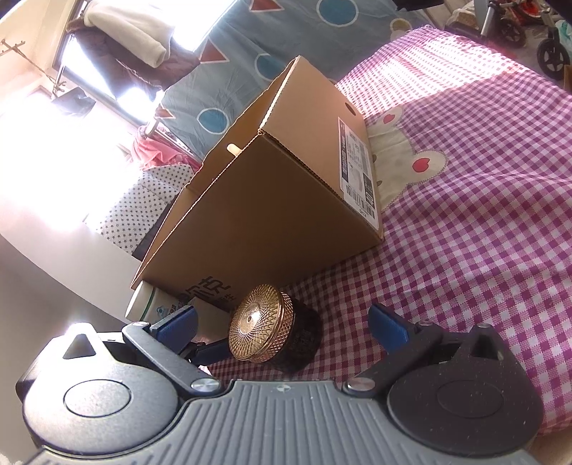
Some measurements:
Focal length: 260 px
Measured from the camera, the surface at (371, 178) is 209mm away.
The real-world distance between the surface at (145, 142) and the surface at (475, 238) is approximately 2120mm.
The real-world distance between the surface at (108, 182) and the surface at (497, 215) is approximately 2224mm.
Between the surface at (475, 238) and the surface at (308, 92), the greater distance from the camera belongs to the surface at (308, 92).
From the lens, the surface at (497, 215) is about 111mm away.
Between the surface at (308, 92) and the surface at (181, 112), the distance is 1717mm.
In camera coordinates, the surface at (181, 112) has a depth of 1560mm.
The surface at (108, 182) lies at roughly 1713mm from the camera.
